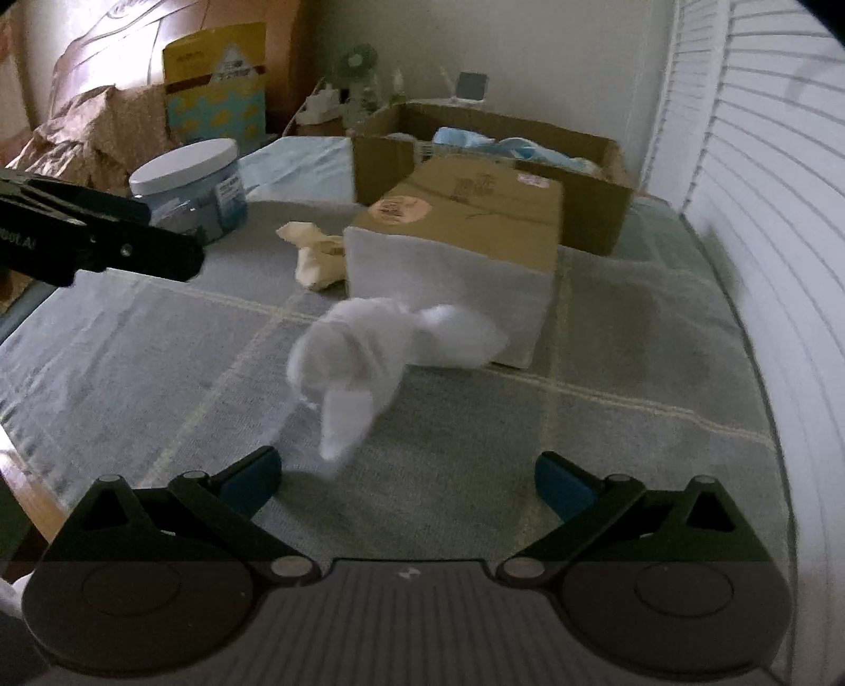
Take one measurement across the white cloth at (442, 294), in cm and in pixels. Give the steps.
Physical span ≈ 9.4 cm
Endpoints: (346, 268), (543, 323)
Span in the image = √((543 − 346)² + (323 − 268)²) = 205 px
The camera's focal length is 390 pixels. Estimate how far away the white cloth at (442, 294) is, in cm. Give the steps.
Depth = focal length × physical span ÷ span in the image = 390 × 9.4 ÷ 205 = 17.9 cm
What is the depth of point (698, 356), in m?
0.20
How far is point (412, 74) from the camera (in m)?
0.82
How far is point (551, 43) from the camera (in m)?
0.65
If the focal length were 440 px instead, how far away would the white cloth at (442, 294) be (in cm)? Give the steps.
Depth = focal length × physical span ÷ span in the image = 440 × 9.4 ÷ 205 = 20.2 cm
